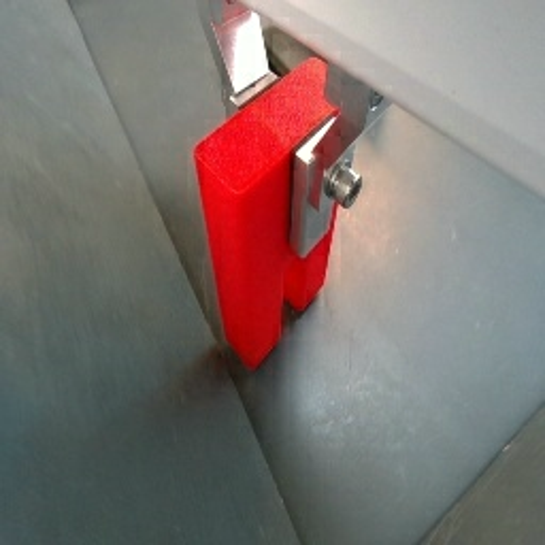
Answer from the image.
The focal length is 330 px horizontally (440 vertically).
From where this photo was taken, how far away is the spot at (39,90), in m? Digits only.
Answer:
0.215
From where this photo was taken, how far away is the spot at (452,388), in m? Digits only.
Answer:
0.186
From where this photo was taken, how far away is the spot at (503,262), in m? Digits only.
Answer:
0.222
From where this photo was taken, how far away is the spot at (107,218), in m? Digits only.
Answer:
0.185
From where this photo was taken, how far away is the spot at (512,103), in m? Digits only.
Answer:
0.056
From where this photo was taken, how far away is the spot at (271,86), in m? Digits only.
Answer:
0.131
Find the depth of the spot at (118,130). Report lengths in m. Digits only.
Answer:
0.254
